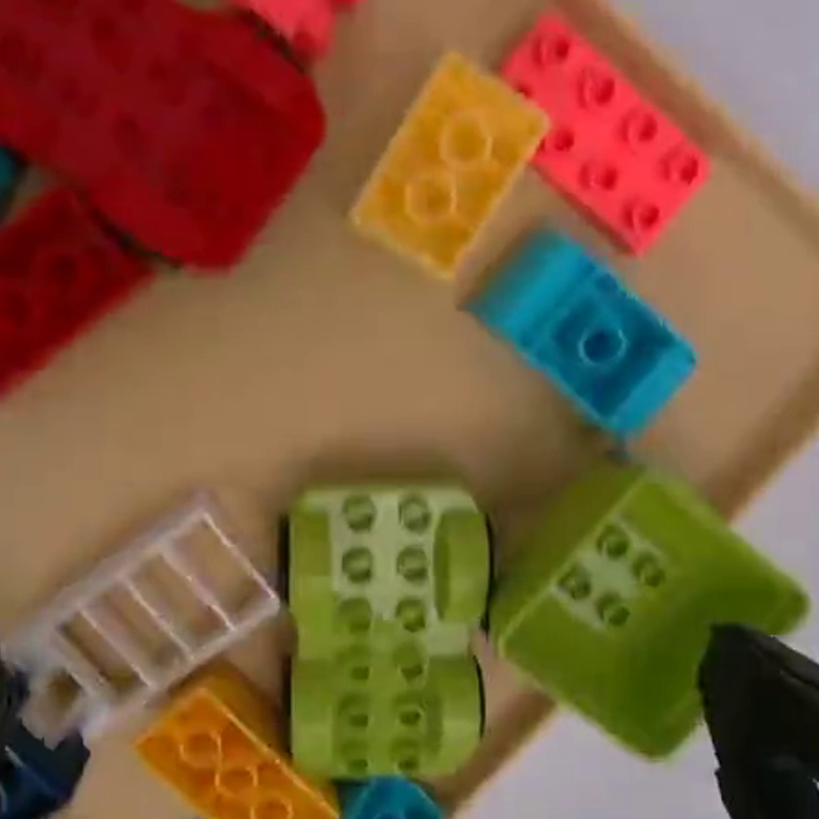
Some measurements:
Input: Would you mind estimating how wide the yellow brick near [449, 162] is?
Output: I'd say 3.2 cm.
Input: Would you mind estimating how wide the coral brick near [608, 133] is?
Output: I'd say 3.4 cm.
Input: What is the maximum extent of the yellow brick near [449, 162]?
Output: I'd put the yellow brick near [449, 162] at 5.1 cm.
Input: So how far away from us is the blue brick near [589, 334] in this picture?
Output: About 19.8 cm from the camera.
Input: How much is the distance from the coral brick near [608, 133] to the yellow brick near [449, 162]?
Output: The distance is about 4.9 cm.
